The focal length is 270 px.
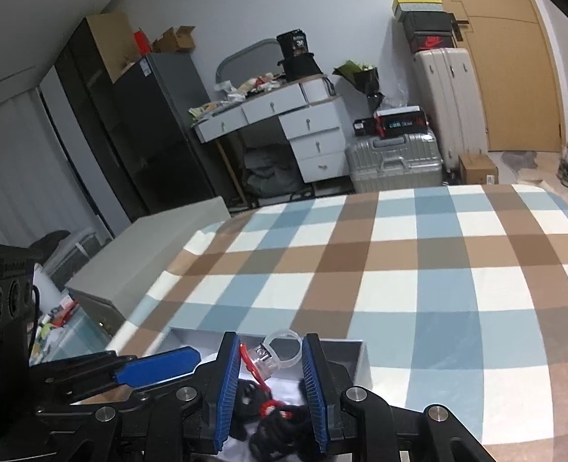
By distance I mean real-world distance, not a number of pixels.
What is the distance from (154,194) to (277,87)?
147.0 cm

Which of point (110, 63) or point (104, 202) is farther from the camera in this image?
point (104, 202)

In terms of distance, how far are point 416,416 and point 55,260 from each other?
6.273 ft

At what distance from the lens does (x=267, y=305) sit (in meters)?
0.313

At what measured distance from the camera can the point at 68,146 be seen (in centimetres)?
228.6

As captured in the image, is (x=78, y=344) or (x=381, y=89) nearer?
(x=78, y=344)

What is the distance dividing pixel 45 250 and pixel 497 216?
2391mm

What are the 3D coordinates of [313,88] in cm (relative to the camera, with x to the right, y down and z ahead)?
(17.4, -82.3, 141.7)

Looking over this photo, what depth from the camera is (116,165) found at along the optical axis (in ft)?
7.426

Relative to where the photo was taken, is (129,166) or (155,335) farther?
(129,166)

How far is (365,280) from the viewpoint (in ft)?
0.963

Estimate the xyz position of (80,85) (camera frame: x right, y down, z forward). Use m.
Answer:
(-1.902, -1.513, 1.828)

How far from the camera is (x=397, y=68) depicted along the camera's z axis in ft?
4.954

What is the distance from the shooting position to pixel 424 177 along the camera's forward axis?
46.36 inches

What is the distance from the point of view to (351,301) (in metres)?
0.274

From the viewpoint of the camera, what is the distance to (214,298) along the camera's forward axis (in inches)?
14.34

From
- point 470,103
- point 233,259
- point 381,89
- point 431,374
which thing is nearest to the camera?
point 431,374

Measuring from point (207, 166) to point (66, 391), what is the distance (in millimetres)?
1973

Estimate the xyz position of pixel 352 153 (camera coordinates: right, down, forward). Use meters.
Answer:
(0.339, -0.387, 1.293)

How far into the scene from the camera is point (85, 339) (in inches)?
26.08

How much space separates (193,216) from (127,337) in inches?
12.30

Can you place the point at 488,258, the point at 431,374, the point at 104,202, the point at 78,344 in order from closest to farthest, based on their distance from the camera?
the point at 431,374 → the point at 488,258 → the point at 78,344 → the point at 104,202

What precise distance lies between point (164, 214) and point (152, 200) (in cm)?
184.7
